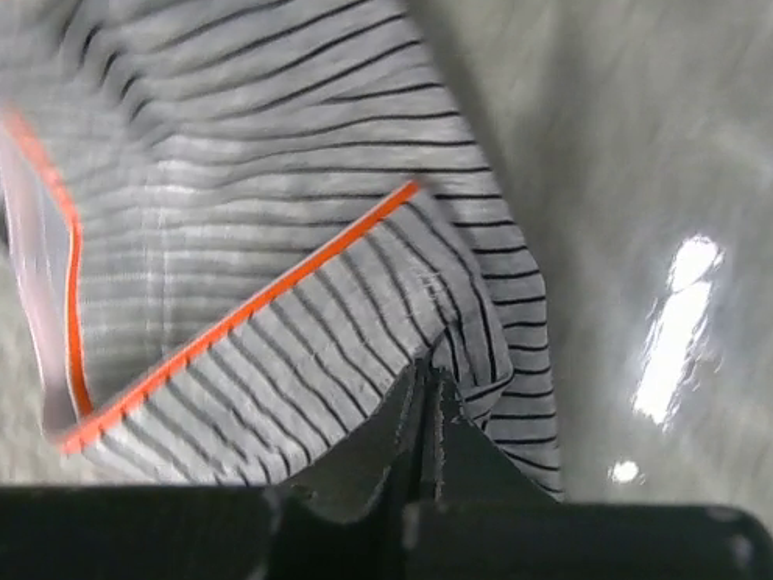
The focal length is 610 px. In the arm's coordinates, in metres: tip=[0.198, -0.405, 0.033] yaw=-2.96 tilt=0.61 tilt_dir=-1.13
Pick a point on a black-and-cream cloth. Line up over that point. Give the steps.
Black-and-cream cloth: at (217, 136)
Going straight down, the gripper lands at: (448, 352)
Gap right in the picture ≈ -0.060 m
Gap up in the picture ≈ 0.057 m
Picture right, in the arm's axes = (cos(yaw), sin(yaw)) = (cos(-2.96), sin(-2.96)) = (-0.984, -0.181)
Picture up, in the arm's axes = (-sin(yaw), cos(yaw)) = (0.181, -0.984)
Move = gap right * picture right + gap up * picture up = -0.060 * (-0.984, -0.181) + 0.057 * (0.181, -0.984) = (0.069, -0.045) m
Target = tip + move = (0.198, -0.405) + (0.069, -0.045) = (0.267, -0.450) m
Distance to move = sqrt(0.069^2 + (-0.045)^2) = 0.082 m
Lined up to begin with (within 0.02 m)? 0.082 >= 0.02, so no
